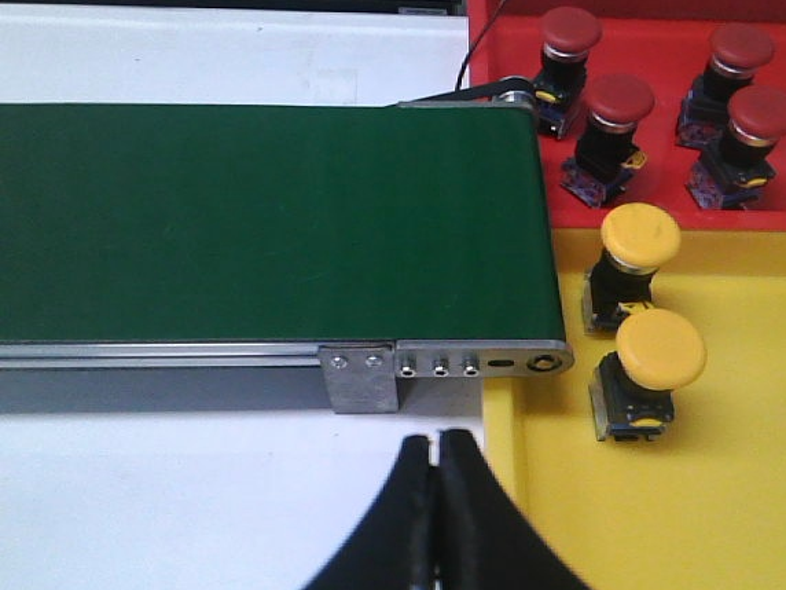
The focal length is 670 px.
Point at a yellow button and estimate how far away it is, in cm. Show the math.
Pixel: (661, 350)
Edge pixels: (642, 313), (679, 386)
Span in pixels = sqrt((679 - 642)^2 + (386 - 313)^2) = 82 px
Real span: about 3.5 cm
Depth = focal length * real span / span in pixels = 670 * 3.5 / 82 = 28.6 cm
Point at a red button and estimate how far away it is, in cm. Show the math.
Pixel: (572, 30)
Edge pixels: (543, 30), (601, 30)
Span in pixels = 601 - 543 = 58 px
Real span: about 3.4 cm
Depth = focal length * real span / span in pixels = 670 * 3.4 / 58 = 39.3 cm
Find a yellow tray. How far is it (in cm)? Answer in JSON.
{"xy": [728, 530], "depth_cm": 32.2}
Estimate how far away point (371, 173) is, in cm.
34.9
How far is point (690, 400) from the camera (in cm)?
35.8
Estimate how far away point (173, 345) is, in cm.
29.4
